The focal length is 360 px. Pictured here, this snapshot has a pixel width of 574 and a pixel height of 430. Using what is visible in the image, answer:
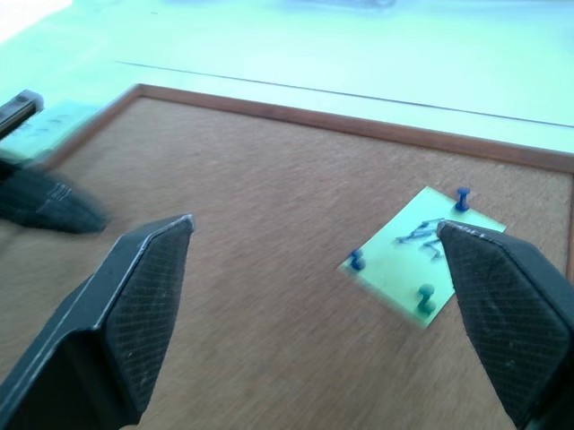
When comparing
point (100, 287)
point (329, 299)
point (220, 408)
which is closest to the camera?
point (100, 287)

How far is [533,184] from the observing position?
20.1 centimetres

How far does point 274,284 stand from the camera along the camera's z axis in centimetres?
19.2

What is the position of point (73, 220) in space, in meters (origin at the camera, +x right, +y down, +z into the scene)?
(-0.120, 0.003, 0.199)

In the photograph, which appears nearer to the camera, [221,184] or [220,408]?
[220,408]

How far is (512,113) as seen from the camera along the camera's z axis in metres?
0.250

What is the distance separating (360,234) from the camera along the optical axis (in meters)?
0.202

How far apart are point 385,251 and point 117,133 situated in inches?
10.71

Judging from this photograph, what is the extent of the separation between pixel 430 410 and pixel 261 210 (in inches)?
5.62

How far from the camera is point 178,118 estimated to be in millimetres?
327

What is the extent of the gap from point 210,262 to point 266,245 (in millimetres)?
35

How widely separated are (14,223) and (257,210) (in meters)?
0.140

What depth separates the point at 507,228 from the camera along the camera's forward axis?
18.5cm

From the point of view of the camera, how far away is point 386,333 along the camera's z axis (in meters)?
0.162

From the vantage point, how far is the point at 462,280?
89 mm

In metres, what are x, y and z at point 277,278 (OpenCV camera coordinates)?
(-0.003, 0.035, 0.194)

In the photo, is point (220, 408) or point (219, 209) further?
point (219, 209)

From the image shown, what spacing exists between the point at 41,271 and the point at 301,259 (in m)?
0.175

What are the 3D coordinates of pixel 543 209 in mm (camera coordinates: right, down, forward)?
(142, -4, 188)

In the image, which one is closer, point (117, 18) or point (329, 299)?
point (329, 299)

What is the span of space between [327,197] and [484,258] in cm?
14.9

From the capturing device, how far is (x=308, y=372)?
158 millimetres

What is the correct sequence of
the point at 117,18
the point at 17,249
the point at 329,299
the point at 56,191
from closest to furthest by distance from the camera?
the point at 329,299 < the point at 56,191 < the point at 17,249 < the point at 117,18
